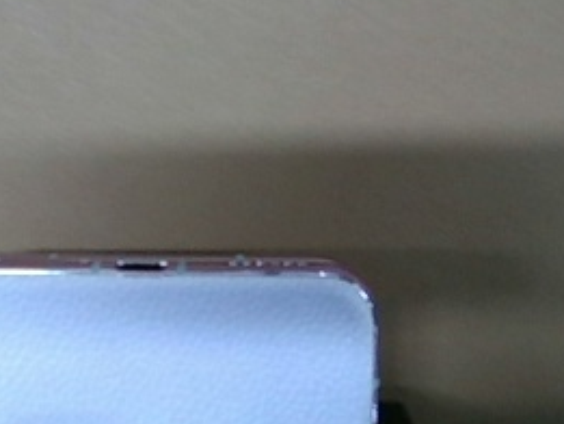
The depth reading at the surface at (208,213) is 161 millimeters.
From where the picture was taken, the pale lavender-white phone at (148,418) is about 131 millimeters away.
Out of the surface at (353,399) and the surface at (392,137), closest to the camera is the surface at (353,399).
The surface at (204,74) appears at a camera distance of 156 millimeters.
